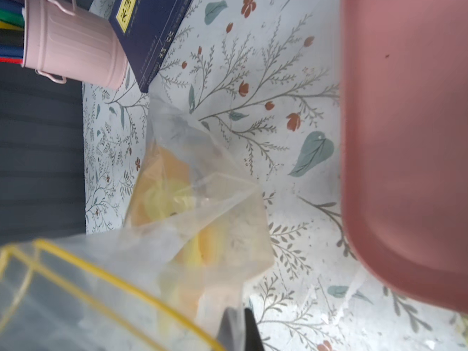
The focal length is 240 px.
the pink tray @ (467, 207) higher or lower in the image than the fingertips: higher
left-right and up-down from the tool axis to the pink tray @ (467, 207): 9.2 cm to the right, 3.8 cm up
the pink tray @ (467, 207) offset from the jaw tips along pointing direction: 2.1 cm
